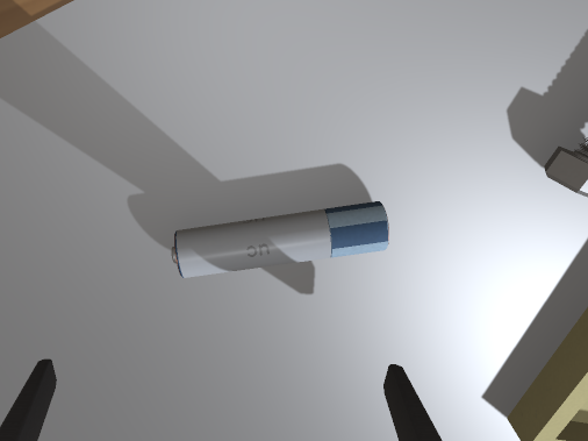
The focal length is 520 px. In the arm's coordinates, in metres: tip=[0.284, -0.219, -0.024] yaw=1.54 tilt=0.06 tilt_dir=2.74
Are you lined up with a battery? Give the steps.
Battery: pixel (281, 240)
Spot straight below the gripper: (219, 327)
Offset right in the picture ≈ 0.013 m
Offset up in the picture ≈ 0.030 m
Picture right, in the arm's axes = (cos(yaw), sin(yaw)) = (cos(1.54), sin(1.54)) = (0.031, 1.000)
Picture up, in the arm's axes = (-sin(yaw), cos(yaw)) = (-1.000, 0.031)
Move = offset right × picture right + offset up × picture up = 0.013 × (0.031, 1.000) + 0.030 × (-1.000, 0.031) = (-0.030, 0.014) m
New position = tip + move = (0.284, -0.219) + (-0.030, 0.014) = (0.254, -0.205) m
Length of the move = √((-0.030)² + 0.014²) = 0.033 m
Lined up (within 0.02 m)? 0.033 ≥ 0.02, so no
